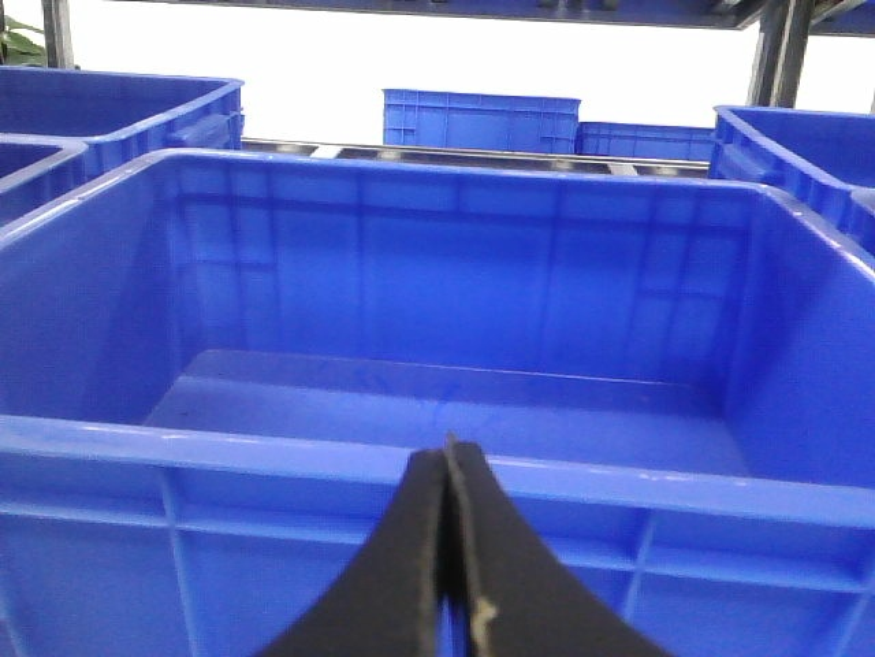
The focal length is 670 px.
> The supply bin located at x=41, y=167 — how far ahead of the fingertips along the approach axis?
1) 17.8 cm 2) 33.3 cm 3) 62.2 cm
2) 33.3 cm
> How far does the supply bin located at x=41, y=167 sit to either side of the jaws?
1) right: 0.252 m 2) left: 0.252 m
2) left: 0.252 m
